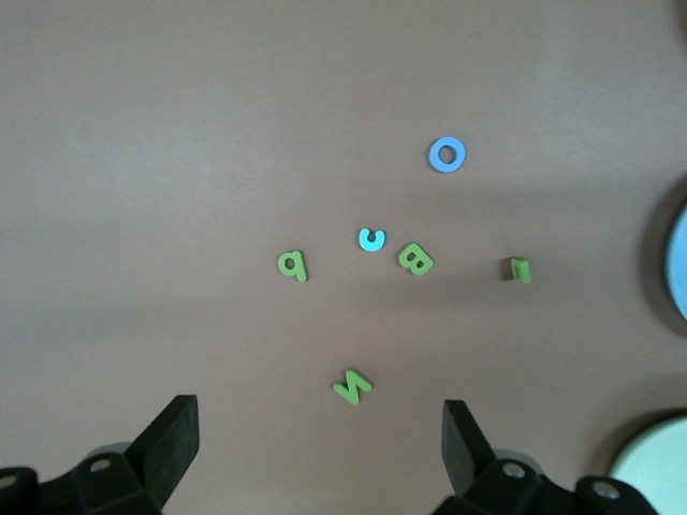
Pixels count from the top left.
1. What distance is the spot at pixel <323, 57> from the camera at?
0.385 m or so.
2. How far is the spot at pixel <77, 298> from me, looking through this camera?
About 0.432 m from the camera.
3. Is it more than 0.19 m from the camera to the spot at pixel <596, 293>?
Yes.
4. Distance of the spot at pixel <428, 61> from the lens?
Looks like 0.386 m.
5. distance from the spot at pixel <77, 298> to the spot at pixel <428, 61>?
roughly 0.426 m
